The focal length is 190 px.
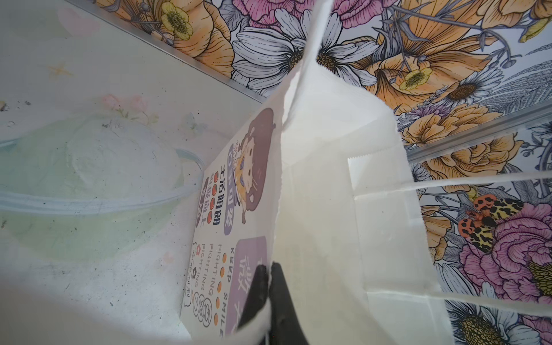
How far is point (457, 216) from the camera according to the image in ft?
1.992

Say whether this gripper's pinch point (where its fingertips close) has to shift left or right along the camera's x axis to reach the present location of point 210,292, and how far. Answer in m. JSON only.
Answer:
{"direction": "left", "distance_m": 0.052}

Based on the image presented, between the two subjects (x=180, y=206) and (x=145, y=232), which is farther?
(x=180, y=206)

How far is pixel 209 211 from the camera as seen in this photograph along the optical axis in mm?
233

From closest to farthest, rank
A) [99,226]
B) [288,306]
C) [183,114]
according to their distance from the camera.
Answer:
1. [288,306]
2. [99,226]
3. [183,114]

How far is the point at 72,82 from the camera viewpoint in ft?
0.942

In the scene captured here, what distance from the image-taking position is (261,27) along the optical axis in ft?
1.242

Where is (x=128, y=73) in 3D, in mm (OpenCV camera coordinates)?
(-245, -151, 337)

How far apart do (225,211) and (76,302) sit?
0.216 meters

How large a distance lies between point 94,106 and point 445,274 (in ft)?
3.129

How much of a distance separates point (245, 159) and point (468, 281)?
0.782 m

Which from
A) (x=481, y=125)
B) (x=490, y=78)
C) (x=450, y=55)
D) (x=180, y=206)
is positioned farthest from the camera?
(x=481, y=125)

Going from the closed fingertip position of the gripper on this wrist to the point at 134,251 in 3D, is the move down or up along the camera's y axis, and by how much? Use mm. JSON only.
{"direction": "down", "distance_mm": 58}

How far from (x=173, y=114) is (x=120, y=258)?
0.230 m

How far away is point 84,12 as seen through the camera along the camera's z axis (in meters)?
0.328

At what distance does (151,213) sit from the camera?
291mm

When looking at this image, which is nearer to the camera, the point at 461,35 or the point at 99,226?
the point at 99,226

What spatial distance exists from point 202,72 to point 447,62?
54.3cm

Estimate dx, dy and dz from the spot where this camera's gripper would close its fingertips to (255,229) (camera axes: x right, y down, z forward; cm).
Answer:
(-0.8, -1.5, 2.3)

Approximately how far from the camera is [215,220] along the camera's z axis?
20.3cm

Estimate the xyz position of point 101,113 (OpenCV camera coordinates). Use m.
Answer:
(-0.256, -0.075, 0.295)

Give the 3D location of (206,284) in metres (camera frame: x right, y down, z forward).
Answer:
(-0.060, 0.106, 0.186)

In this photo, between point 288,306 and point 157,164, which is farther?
point 157,164

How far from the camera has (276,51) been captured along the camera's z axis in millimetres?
421

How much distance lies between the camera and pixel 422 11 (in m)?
0.343

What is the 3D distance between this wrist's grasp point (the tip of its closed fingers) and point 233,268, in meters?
0.053

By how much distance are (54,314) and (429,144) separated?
3.168ft
